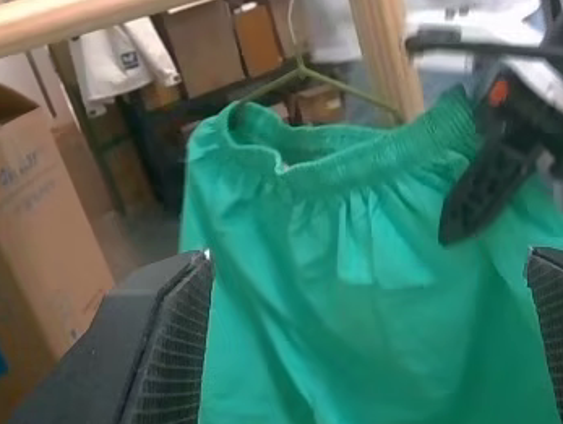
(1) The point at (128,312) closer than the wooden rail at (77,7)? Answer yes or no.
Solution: Yes.
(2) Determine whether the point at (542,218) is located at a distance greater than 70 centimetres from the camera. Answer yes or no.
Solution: No.
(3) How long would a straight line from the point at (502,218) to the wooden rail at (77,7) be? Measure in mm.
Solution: About 331 millimetres.
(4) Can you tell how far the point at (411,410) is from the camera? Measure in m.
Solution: About 0.404 metres.
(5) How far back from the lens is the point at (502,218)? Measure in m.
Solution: About 0.343 metres.
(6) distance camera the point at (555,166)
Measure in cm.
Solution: About 31.2 centimetres.
